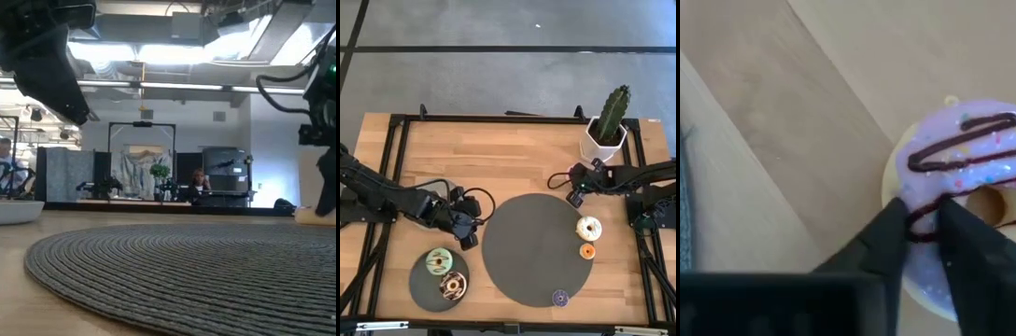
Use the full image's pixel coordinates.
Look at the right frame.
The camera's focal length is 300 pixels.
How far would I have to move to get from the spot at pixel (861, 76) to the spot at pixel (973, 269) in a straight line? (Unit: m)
0.095 m
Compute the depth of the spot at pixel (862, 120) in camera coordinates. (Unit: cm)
12.9 cm
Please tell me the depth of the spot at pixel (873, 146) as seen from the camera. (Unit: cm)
12.7 cm
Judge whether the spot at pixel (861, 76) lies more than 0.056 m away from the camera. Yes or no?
yes
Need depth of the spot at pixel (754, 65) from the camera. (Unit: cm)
13.3 cm
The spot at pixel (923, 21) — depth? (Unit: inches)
5.4 in
